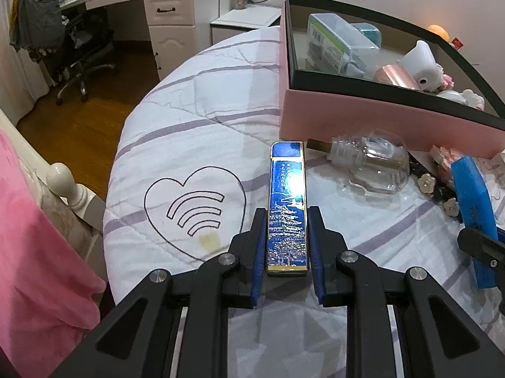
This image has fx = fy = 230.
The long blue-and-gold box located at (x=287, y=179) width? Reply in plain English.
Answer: The breadth of the long blue-and-gold box located at (x=287, y=179) is about 1.9 centimeters.
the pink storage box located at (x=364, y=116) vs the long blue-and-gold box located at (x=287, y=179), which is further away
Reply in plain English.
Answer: Looking at the pink storage box located at (x=364, y=116) and the long blue-and-gold box located at (x=287, y=179), the one further back is the pink storage box.
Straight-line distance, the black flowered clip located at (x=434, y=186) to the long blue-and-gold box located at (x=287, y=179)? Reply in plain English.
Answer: distance from the black flowered clip located at (x=434, y=186) to the long blue-and-gold box located at (x=287, y=179) is roughly 11.9 centimeters
